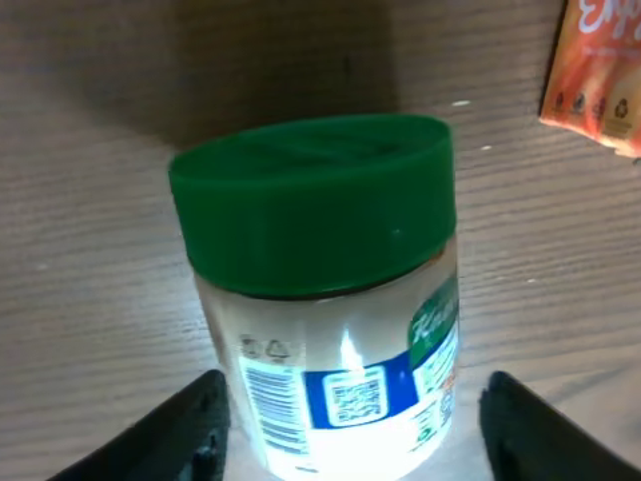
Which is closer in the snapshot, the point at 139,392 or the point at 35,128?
the point at 35,128

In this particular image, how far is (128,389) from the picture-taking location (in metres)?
0.168

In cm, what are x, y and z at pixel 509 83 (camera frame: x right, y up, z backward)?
(5.9, 4.9, -13.2)

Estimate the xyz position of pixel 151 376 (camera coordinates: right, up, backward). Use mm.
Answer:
(-63, -51, -166)

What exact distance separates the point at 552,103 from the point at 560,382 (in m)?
0.126

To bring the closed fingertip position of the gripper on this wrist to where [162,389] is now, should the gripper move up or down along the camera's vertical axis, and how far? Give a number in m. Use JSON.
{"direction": "down", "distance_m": 0.023}

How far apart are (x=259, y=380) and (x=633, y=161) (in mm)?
147

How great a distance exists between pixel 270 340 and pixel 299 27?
88 millimetres

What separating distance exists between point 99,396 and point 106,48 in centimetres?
12.3

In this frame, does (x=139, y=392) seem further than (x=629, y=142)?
Yes

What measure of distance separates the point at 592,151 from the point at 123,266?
0.164 meters

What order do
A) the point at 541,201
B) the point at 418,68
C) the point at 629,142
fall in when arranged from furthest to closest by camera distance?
1. the point at 541,201
2. the point at 418,68
3. the point at 629,142

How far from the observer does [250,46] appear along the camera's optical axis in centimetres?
12.4

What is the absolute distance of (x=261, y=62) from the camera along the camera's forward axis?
4.94 inches

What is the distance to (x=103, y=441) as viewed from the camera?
0.582ft

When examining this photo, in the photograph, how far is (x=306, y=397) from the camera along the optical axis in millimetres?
86

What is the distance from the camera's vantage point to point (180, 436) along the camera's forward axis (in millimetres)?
77

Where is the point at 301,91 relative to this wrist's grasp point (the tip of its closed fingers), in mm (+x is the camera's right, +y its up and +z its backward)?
(-12, 78, -34)

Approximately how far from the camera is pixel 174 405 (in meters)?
0.078

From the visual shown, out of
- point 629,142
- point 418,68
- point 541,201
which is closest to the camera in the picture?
point 629,142

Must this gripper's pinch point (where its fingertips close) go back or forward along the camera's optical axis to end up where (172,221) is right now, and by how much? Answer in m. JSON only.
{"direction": "forward", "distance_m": 0.048}

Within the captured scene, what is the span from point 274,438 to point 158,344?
0.084 m

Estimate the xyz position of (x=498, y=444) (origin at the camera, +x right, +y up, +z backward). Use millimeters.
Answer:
(35, -40, -82)

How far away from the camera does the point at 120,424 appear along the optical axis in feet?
0.573

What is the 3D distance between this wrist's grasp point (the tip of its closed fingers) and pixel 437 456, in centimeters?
13.3

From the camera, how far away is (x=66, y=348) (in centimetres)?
15.9
